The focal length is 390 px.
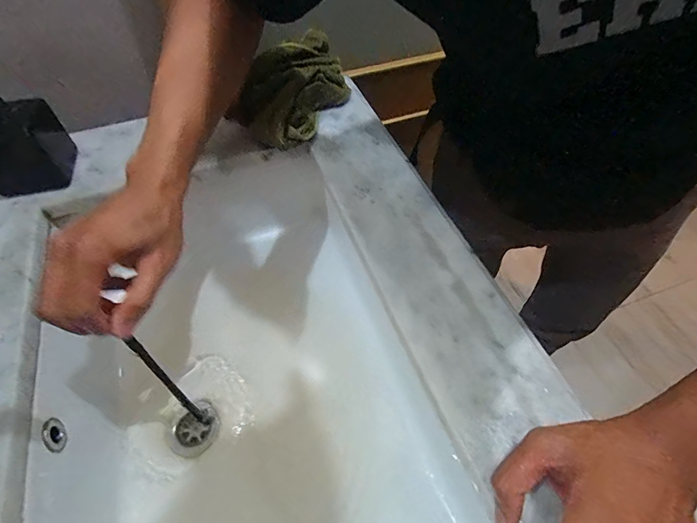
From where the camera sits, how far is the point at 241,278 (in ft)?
1.705

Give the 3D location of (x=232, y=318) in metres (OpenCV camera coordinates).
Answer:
(-0.144, 0.071, 0.488)

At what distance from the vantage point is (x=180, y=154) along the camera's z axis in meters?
0.333

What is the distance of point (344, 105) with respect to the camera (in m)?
0.500

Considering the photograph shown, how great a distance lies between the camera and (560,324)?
26.34 inches

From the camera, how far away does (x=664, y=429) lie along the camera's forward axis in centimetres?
23.2

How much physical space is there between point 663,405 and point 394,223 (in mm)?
243

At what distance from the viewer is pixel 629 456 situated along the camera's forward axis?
227 mm

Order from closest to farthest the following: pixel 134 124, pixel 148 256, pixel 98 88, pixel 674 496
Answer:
pixel 674 496 < pixel 148 256 < pixel 134 124 < pixel 98 88

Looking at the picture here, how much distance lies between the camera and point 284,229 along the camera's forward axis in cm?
54.4

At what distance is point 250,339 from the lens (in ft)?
1.548

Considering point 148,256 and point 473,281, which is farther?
point 473,281

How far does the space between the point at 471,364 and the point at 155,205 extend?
277mm

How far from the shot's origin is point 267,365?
0.454 meters

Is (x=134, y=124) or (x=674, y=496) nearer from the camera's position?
(x=674, y=496)

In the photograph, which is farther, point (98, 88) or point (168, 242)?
point (98, 88)

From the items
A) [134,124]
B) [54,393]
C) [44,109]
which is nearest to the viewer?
[54,393]

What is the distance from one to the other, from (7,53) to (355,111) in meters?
0.422

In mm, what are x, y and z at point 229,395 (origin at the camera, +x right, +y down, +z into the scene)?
(-130, 147, 432)

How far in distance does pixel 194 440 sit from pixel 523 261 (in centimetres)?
76.9

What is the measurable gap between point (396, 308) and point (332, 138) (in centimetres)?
23.7

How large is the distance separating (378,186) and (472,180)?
0.604 ft

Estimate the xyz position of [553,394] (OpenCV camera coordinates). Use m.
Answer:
(0.149, 0.097, 0.287)
